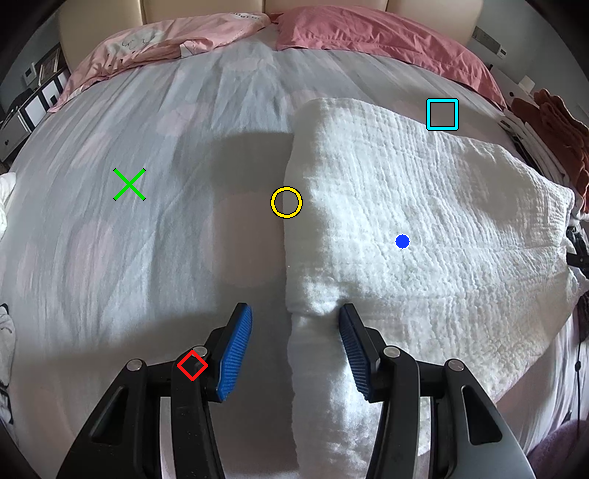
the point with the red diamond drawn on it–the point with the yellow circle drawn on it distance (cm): 11.6
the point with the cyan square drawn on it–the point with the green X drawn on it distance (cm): 43.9
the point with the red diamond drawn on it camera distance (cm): 6.7
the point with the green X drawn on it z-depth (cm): 16.8
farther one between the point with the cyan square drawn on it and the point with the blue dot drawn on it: point with the cyan square drawn on it
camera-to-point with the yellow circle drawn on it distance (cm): 15.2
